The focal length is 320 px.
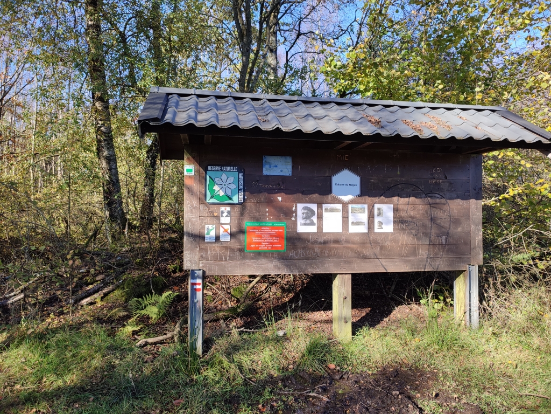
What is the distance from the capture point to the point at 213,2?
9695 mm

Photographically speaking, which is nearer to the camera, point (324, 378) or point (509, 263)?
point (324, 378)

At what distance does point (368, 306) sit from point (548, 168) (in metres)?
3.93

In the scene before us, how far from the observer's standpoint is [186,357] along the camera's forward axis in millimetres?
3502

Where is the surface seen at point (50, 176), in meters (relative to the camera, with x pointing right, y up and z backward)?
(-4.48, 0.62, -6.37)

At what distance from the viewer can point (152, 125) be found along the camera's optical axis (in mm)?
2879

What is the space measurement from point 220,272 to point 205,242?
1.23ft

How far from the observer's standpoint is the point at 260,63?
9.83m

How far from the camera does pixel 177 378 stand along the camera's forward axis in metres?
3.27

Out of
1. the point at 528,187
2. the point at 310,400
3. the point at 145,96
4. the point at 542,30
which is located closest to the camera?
the point at 310,400

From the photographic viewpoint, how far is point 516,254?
4.90m

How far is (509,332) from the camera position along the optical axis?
3.96 meters

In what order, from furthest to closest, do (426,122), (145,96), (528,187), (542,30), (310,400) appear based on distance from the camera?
(145,96) > (542,30) > (528,187) > (426,122) > (310,400)

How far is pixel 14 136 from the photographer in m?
7.36

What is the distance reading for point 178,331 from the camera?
3.94m

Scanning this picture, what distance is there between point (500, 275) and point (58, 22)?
9609 millimetres

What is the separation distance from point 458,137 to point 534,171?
3911 millimetres

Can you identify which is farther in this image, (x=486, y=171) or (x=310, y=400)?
(x=486, y=171)

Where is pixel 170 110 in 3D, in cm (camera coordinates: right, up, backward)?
(-105, 96, -320)

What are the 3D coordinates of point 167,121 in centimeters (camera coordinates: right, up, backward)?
(-98, 78, -289)

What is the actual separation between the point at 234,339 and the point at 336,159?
2493 mm

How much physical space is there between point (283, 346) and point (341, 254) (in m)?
1.29

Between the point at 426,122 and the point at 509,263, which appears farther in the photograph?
the point at 509,263
